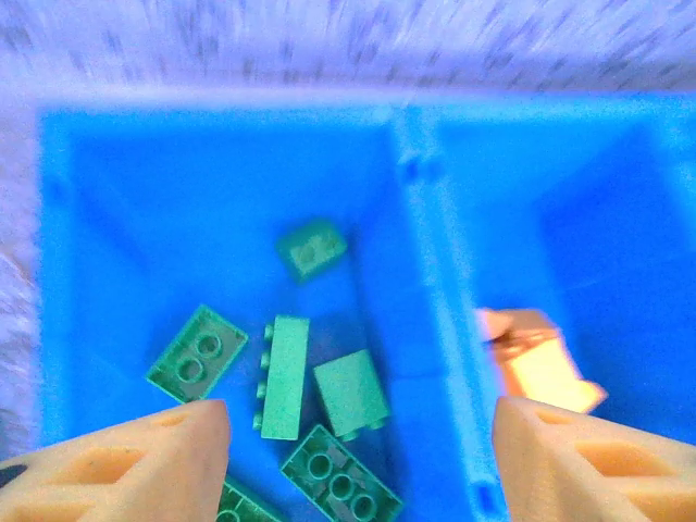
With the gripper at the image centre, which of its sides is less likely to bump the blue tray at <551, 207>, right or left?
1. right
2. left

2

Suppose the image is mirrored so that its left and right trade places. Is the blue tray at <551, 207> then on the left or right side?
1. right
2. left

2

